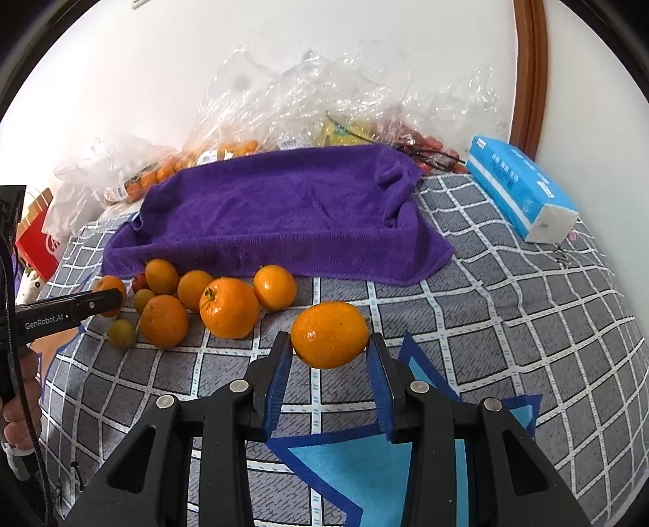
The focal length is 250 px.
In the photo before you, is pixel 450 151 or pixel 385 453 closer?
pixel 385 453

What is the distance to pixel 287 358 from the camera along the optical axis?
0.321 ft

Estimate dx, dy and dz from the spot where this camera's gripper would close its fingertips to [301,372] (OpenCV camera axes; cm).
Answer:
(-1.8, 2.4, 1.9)

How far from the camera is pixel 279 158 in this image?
1.082 feet

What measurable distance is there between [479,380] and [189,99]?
0.626 meters

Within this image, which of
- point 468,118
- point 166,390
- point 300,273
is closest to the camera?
point 166,390

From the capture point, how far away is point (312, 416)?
0.426ft

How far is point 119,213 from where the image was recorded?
35.3 centimetres

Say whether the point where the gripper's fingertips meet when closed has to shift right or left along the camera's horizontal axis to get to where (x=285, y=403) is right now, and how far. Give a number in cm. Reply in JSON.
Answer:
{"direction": "left", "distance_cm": 2.7}

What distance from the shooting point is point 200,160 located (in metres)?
0.388

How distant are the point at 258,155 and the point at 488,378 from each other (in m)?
0.379

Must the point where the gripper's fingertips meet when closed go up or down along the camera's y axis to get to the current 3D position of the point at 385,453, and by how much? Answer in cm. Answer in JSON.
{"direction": "down", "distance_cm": 5.9}

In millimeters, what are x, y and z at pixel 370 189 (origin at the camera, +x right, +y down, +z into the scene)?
(50, -105, 288)

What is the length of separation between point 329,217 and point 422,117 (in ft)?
0.915

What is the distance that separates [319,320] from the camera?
105mm

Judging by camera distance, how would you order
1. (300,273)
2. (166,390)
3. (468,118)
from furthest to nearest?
1. (468,118)
2. (300,273)
3. (166,390)

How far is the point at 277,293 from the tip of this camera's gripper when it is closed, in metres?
0.062

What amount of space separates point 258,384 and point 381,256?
5.43 inches

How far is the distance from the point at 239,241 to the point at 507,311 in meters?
0.218

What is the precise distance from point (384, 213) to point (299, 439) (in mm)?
199

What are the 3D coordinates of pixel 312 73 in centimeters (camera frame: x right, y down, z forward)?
(-2.9, -35.0, 32.7)

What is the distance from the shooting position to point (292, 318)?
178 millimetres

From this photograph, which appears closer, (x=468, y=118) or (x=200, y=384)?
(x=200, y=384)

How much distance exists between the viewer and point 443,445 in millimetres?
46

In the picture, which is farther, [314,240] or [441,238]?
[441,238]

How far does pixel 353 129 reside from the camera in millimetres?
336

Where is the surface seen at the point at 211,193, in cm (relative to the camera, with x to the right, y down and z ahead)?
(-17.3, -12.2, 32.7)
